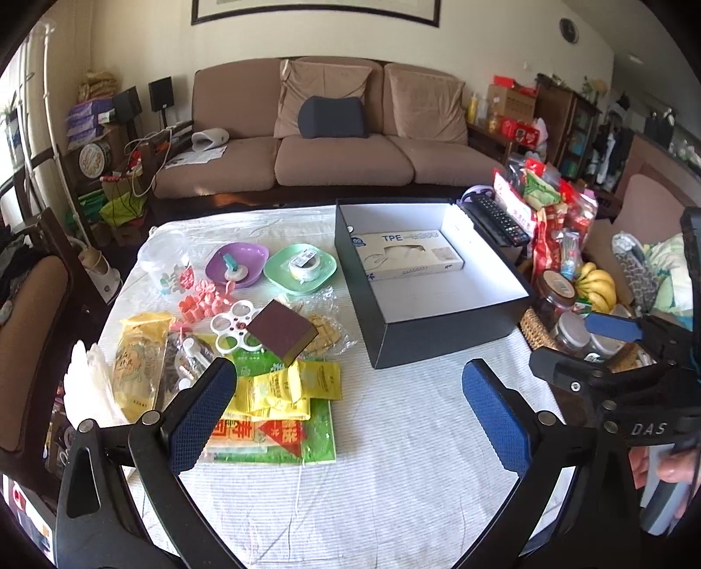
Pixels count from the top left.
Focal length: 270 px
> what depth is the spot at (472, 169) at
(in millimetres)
1228 millimetres.
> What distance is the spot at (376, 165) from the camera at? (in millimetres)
1129 millimetres, roughly.
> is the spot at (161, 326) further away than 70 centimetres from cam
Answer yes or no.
No.
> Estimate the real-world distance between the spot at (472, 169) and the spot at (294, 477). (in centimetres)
The distance is about 145.9 centimetres.
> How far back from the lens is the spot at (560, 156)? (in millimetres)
1606 millimetres from the camera.
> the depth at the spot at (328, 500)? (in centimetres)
It's about 25.5 centimetres away.
